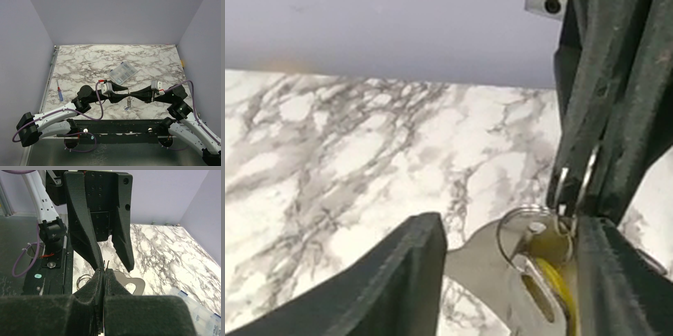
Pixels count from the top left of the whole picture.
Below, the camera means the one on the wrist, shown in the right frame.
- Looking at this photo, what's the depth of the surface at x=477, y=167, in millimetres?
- 645 mm
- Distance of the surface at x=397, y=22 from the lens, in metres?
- 0.784 m
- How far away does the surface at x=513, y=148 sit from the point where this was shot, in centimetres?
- 66.2 cm
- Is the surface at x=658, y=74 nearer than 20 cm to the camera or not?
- yep
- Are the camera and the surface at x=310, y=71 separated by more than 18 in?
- yep
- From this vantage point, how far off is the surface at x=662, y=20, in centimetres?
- 14.4 cm
